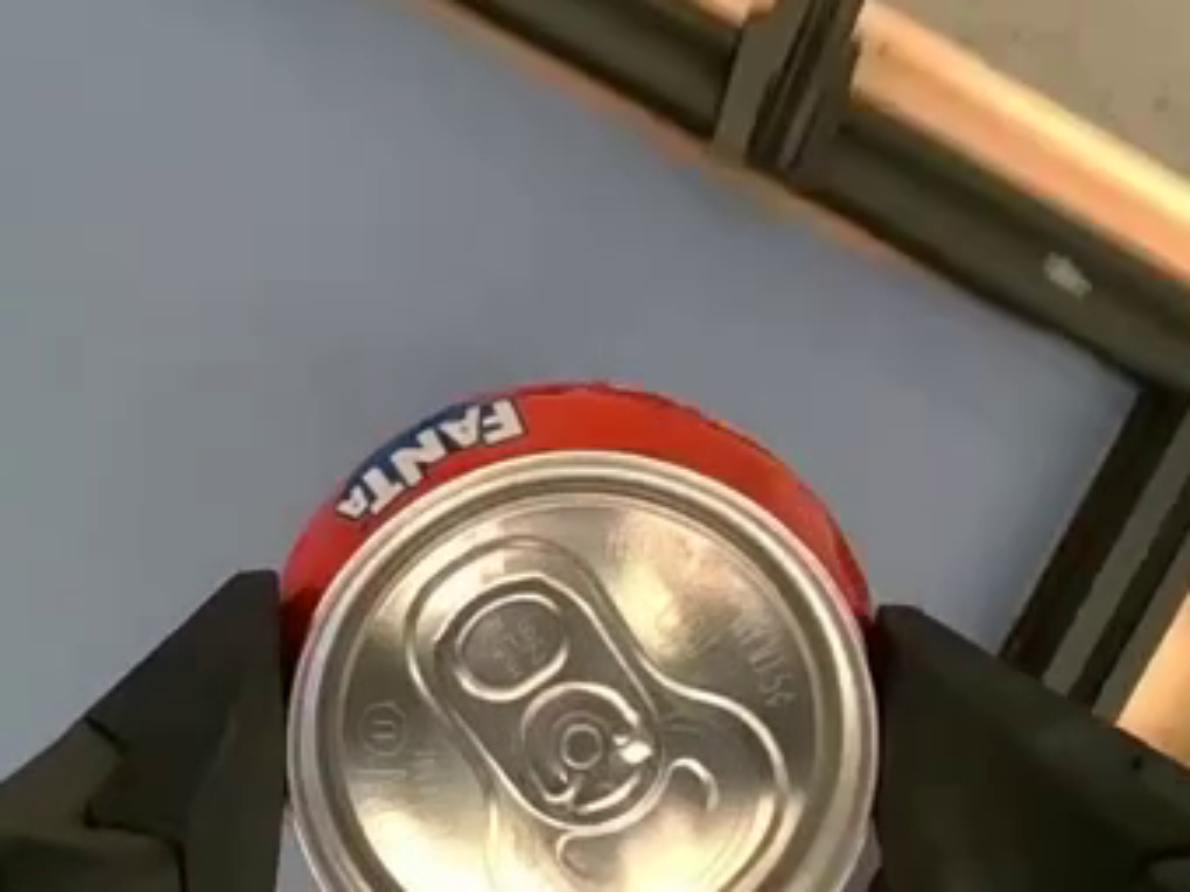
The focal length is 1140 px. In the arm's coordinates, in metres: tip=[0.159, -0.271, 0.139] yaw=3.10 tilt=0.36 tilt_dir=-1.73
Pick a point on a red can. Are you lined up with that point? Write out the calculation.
Red can: at (579, 722)
Where the gripper would land: (600, 660)
Error right in the image ≈ -0.004 m
Error up in the image ≈ -0.003 m
Image right, in the arm's axes = (cos(yaw), sin(yaw)) = (cos(3.10), sin(3.10)) = (-0.999, 0.042)
Image up, in the arm's axes = (-sin(yaw), cos(yaw)) = (-0.042, -0.999)
Move = error right × image right + error up × image up = -0.004 × (-0.999, 0.042) + (-0.003) × (-0.042, -0.999) = (0.004, 0.003) m
New position = tip + move = (0.159, -0.271) + (0.004, 0.003) = (0.163, -0.268) m
Distance to move = √(0.004² + 0.003²) = 0.005 m
Lined up (within 0.02 m)? 0.005 < 0.02, so yes
